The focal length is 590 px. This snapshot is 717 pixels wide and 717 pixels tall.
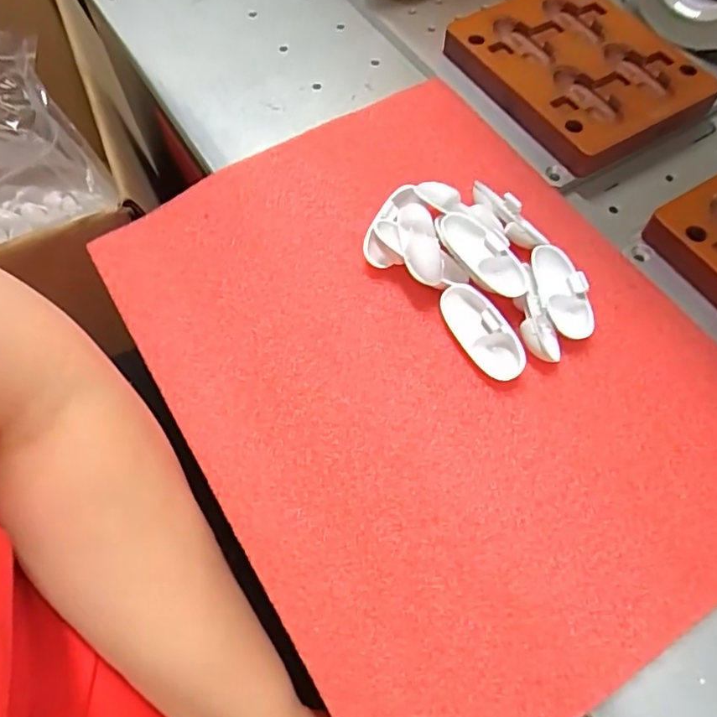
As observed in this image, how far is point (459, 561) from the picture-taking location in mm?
263

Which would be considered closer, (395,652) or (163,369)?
(395,652)

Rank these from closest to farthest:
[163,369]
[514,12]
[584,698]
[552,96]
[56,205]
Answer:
[584,698] < [163,369] < [552,96] < [514,12] < [56,205]

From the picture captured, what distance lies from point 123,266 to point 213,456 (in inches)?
5.38

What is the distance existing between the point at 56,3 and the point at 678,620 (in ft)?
2.525

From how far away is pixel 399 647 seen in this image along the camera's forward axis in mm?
255

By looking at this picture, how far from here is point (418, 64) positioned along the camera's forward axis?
0.431 meters

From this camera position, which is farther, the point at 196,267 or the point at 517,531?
the point at 196,267

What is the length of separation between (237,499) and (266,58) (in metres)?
0.332

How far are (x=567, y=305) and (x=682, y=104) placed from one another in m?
0.173

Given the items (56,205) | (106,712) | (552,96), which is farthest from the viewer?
(56,205)

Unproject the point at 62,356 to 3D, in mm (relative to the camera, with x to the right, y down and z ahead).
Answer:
(-124, -1, 249)

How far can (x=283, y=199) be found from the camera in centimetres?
36.0

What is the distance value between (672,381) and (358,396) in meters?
0.163

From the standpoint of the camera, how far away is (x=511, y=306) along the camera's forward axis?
1.020 feet

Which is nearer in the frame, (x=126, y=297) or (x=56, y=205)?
(x=126, y=297)

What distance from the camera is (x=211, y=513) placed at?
0.294 m

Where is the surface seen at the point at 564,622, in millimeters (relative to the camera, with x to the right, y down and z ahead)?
(88, 113, 248)

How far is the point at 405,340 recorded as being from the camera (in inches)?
12.34

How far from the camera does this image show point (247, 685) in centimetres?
27.9

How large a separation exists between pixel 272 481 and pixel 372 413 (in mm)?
60

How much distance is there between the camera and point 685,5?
1.282 ft

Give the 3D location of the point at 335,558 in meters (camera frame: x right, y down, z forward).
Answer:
(-0.011, 0.093, 0.273)
